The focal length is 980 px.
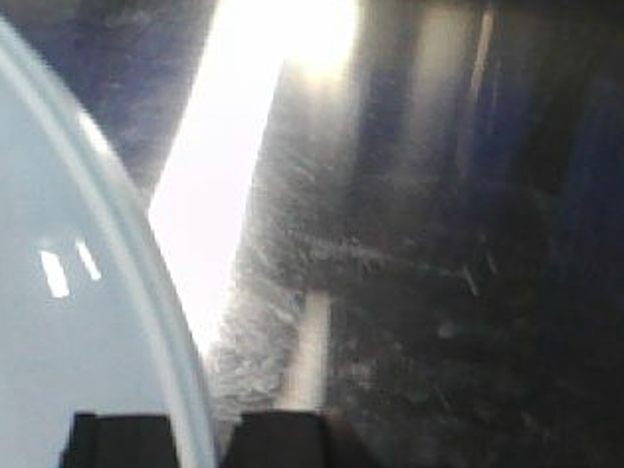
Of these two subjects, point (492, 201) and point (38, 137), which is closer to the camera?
point (38, 137)

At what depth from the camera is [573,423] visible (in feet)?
1.192

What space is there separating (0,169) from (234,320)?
0.273 m

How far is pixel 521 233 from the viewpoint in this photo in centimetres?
42.7

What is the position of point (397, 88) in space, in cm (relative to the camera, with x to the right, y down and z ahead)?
(4.2, -7.3, 50.1)

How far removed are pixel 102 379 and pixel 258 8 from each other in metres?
0.448

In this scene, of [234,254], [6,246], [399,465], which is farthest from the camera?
[234,254]

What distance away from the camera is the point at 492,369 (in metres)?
0.383

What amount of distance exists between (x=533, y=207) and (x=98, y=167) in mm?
349

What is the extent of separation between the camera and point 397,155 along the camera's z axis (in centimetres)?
47.0

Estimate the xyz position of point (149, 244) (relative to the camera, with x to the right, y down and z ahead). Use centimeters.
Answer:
(-1.8, 0.1, 10.8)

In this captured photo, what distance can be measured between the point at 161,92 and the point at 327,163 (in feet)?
0.382

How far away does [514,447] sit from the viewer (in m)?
0.360

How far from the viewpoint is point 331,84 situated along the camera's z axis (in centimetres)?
51.3

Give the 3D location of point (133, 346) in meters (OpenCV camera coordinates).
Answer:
(-0.027, 0.017, 0.145)

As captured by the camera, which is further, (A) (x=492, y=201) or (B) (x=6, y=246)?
(A) (x=492, y=201)

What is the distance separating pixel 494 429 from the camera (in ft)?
1.200

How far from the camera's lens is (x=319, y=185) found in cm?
46.6

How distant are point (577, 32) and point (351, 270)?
0.599 ft

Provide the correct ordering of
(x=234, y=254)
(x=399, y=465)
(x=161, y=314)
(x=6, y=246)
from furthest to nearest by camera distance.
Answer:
1. (x=234, y=254)
2. (x=399, y=465)
3. (x=6, y=246)
4. (x=161, y=314)

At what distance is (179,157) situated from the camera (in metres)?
0.495

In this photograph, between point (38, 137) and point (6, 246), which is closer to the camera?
point (38, 137)

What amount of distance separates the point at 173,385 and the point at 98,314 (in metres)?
0.047
